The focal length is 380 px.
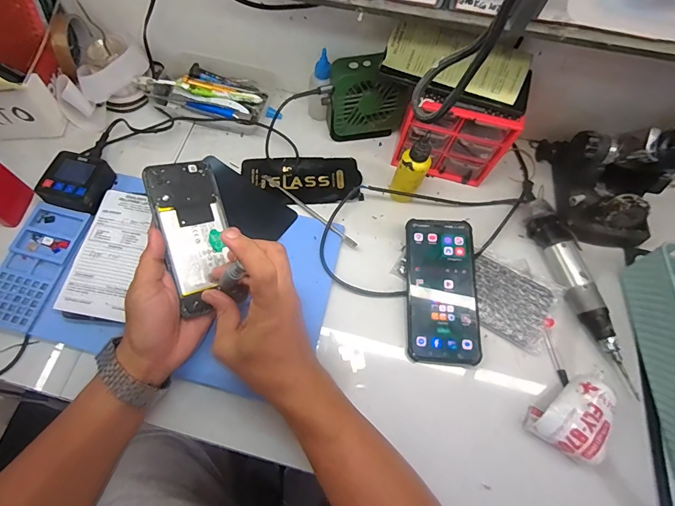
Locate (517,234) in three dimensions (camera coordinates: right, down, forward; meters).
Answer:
(0.228, -0.026, 0.518)

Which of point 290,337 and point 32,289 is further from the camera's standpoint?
point 32,289

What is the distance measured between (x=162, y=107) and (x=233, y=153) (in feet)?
0.409

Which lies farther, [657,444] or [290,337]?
[657,444]

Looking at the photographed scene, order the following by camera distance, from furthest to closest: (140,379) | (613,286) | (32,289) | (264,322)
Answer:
(613,286), (32,289), (140,379), (264,322)

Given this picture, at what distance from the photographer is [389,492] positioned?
0.337m

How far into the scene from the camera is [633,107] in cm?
49.9

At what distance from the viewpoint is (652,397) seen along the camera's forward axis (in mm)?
451

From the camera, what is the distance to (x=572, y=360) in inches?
18.21

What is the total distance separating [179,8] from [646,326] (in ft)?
2.248

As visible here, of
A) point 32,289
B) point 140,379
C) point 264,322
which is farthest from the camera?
point 32,289

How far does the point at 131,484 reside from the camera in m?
0.511

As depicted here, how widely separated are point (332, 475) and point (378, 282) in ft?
0.694

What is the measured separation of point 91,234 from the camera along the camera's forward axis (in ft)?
1.432

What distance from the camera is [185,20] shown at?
1.625 ft

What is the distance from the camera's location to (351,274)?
0.471 meters

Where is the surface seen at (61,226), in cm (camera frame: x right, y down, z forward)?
(-34.3, -3.3, 44.4)

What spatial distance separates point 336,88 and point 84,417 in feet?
1.459

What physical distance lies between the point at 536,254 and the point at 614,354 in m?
0.131

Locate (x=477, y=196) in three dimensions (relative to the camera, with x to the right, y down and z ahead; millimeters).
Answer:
(187, -79, 537)

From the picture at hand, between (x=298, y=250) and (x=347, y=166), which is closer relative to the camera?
(x=298, y=250)

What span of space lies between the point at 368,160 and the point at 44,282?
435mm

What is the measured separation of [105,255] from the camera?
42.9cm
